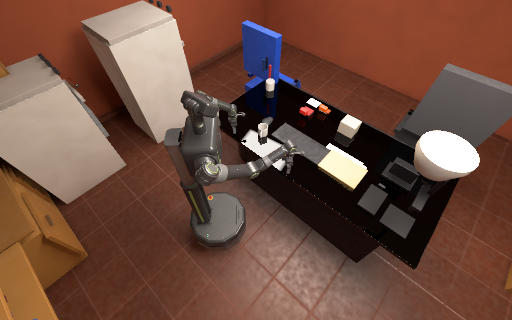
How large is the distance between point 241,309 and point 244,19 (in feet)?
14.270

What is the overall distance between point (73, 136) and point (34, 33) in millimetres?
1114

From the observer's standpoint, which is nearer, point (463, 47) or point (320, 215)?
point (320, 215)

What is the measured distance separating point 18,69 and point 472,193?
179.11 inches

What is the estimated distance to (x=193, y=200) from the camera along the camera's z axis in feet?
5.923

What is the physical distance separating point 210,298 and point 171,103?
214.2 cm

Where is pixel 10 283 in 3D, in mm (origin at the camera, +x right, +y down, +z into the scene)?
(-1517, 763, 1485)

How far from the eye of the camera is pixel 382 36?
339.5 centimetres

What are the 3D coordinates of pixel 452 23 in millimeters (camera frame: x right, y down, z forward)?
(2297, -1595, 2810)

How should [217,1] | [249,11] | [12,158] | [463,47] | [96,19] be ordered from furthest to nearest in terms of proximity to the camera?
[249,11] → [217,1] → [463,47] → [96,19] → [12,158]

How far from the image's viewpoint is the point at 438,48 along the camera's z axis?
304.1 cm

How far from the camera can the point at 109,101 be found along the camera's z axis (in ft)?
10.675

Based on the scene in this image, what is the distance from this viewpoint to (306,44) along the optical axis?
4.311 metres

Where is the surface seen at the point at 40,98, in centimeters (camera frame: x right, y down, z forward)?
(-170.3, -48.6, 190.0)

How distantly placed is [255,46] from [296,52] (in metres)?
2.290

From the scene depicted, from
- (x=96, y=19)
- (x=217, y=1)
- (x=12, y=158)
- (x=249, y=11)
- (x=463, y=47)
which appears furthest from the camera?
(x=249, y=11)

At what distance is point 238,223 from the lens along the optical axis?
85.90 inches

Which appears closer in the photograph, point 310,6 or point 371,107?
point 371,107

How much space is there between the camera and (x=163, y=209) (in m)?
2.549

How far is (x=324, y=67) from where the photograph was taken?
4095mm

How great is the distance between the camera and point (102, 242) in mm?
2344

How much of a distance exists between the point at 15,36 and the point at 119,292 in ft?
8.379
